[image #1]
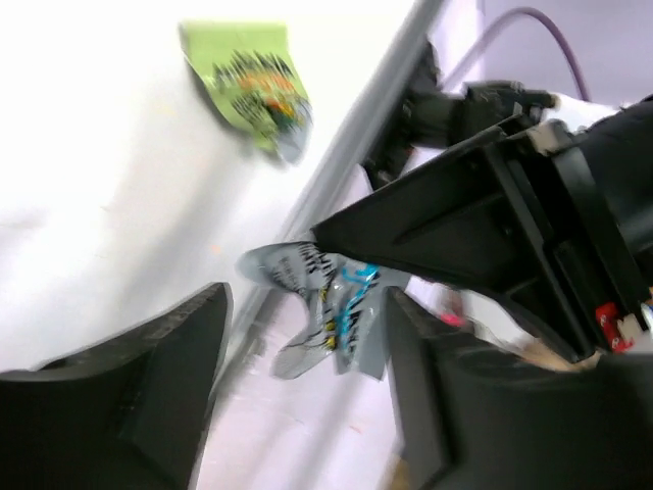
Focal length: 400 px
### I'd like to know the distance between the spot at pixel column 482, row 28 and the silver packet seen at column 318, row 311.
0.647 metres

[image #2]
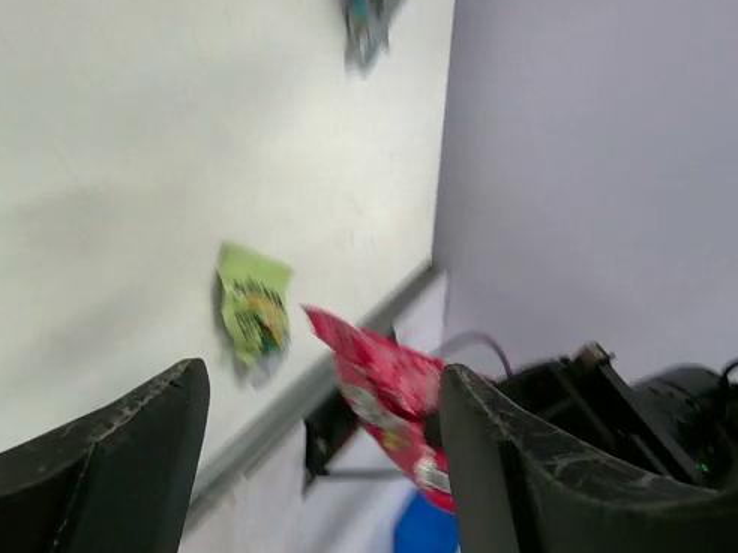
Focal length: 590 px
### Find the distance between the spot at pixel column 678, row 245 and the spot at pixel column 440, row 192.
0.301 metres

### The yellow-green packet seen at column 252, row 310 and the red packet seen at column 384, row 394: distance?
0.179 metres

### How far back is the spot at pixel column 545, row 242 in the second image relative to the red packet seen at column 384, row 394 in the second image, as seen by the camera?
0.540 metres

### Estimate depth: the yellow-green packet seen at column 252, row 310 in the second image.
0.402 metres

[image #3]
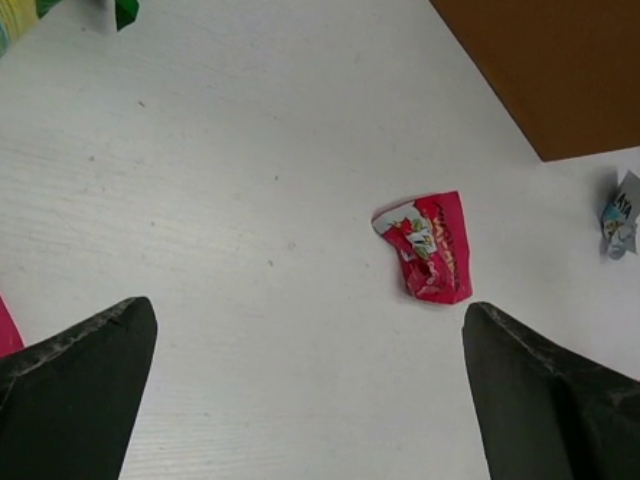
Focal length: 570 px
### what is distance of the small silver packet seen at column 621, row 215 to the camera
0.594 metres

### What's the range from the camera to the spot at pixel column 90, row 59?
0.305 metres

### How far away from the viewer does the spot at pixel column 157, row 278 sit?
0.319 metres

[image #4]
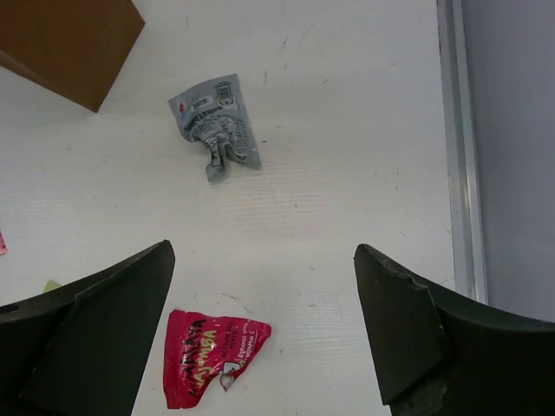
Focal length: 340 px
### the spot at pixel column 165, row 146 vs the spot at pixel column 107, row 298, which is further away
the spot at pixel column 165, row 146

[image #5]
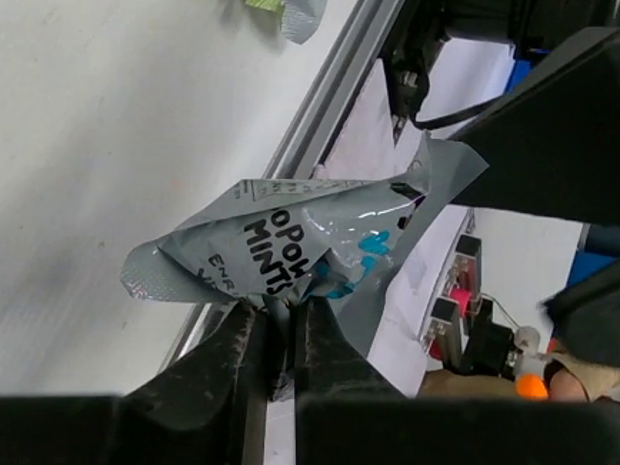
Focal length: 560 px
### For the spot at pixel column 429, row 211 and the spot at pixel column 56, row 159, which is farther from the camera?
the spot at pixel column 56, row 159

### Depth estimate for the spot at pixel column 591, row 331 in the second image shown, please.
0.812 metres

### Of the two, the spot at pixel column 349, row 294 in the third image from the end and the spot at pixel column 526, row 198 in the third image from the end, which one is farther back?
the spot at pixel column 526, row 198 in the third image from the end

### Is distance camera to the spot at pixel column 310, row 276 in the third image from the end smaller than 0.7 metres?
yes

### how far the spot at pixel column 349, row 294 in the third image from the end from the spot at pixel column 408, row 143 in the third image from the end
0.132 metres

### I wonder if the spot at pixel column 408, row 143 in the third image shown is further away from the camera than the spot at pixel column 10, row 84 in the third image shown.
yes

